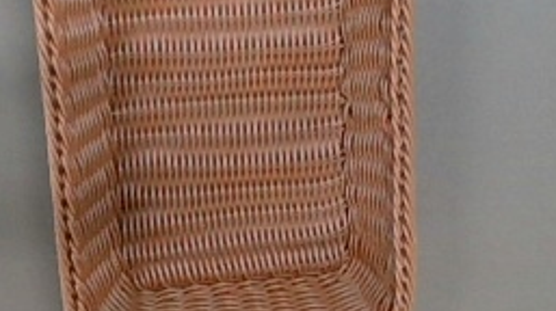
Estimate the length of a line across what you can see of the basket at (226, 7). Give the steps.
True size ≈ 24.2 cm
Edge pixels: (46, 120), (411, 98)
Size in pixels = sqrt((411 - 46)^2 + (120 - 98)^2) = 366 px
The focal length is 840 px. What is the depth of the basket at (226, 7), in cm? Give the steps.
Depth = focal length * true size / size in pixels = 840 * 24.2 / 366 = 55.5 cm
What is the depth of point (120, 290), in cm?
64.0
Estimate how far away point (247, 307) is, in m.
0.626
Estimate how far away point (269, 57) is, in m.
0.604
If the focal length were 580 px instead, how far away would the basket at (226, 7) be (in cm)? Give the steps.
Depth = focal length * true size / size in pixels = 580 * 24.2 / 366 = 38.3 cm
